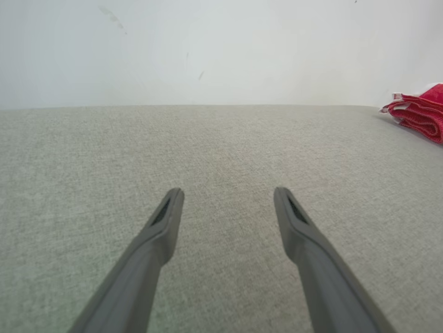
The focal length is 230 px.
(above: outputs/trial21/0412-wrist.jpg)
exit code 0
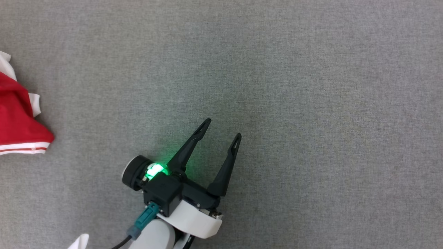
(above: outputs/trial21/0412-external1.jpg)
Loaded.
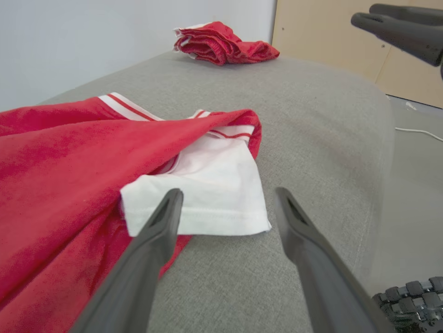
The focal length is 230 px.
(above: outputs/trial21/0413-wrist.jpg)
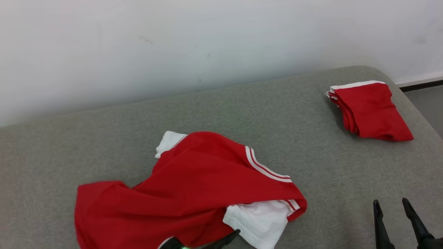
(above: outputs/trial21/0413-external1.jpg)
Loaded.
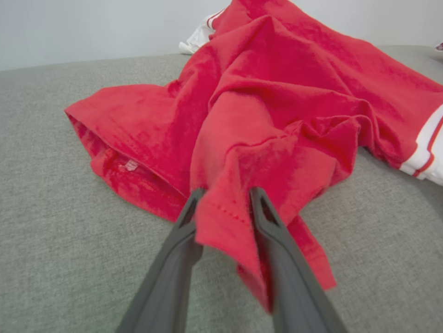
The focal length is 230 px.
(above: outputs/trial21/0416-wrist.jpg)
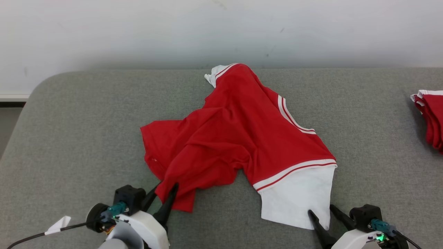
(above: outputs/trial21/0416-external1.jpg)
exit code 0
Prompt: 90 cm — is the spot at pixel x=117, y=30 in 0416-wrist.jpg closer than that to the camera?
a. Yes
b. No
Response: a

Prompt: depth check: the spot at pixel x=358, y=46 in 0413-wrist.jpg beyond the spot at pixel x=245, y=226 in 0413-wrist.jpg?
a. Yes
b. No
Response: a

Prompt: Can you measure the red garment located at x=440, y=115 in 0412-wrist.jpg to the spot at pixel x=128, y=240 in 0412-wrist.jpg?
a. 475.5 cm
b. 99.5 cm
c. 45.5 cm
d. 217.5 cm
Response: c

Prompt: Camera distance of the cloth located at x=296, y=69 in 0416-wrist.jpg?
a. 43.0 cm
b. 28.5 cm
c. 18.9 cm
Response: c

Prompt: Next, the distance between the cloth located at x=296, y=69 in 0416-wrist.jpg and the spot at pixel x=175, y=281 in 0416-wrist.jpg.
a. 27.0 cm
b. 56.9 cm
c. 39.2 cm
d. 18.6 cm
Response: d

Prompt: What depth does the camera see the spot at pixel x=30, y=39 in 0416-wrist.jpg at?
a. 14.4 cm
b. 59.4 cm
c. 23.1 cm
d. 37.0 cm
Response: d

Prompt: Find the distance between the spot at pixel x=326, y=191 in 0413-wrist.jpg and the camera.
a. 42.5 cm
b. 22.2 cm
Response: b

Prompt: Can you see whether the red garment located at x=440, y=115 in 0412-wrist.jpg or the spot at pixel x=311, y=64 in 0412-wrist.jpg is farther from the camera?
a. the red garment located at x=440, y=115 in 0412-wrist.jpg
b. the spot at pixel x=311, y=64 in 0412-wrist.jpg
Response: b

